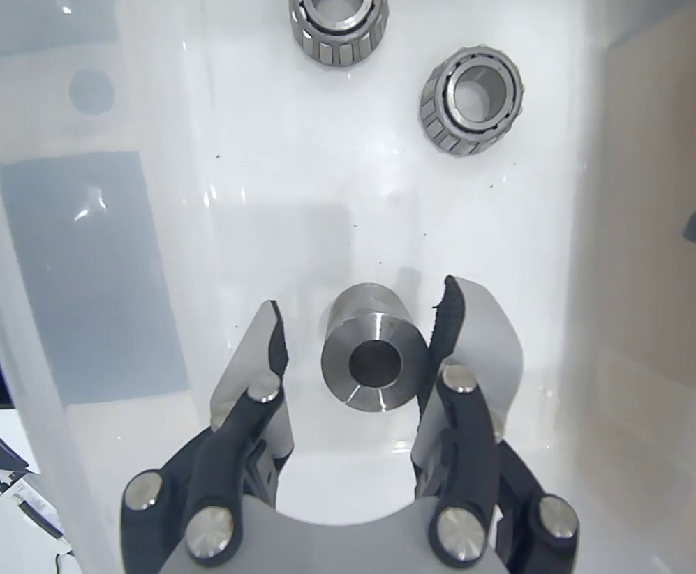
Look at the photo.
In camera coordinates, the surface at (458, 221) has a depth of 0.152 meters.
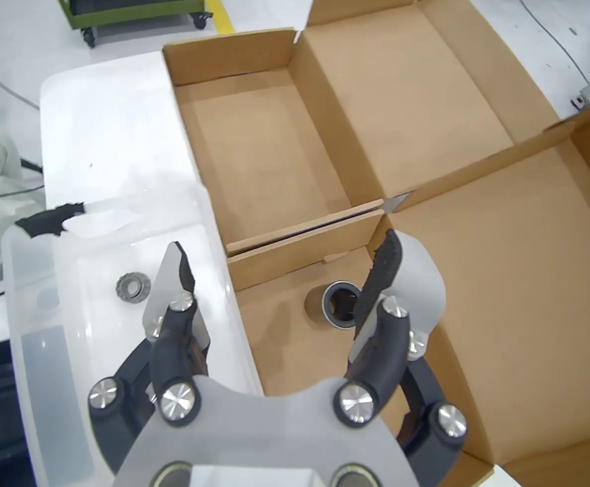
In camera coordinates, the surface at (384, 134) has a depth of 0.316 meters.
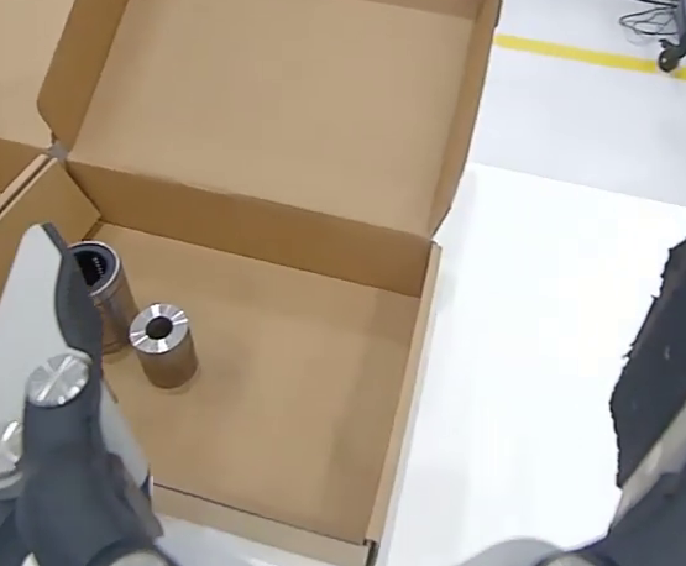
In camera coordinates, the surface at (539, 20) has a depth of 2.004 meters.
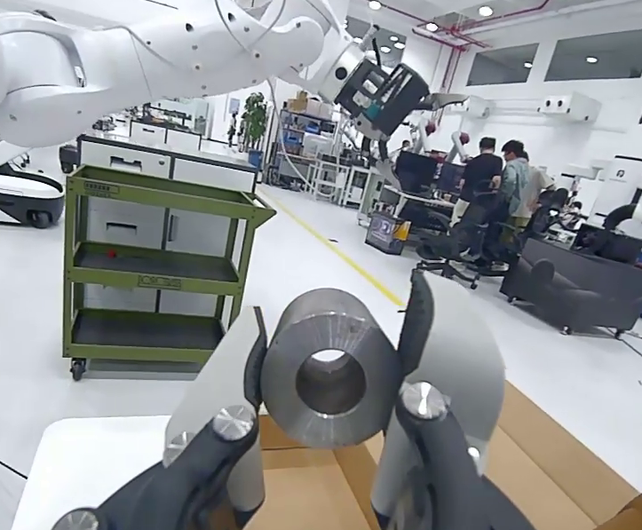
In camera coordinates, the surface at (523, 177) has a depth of 3.653 meters.
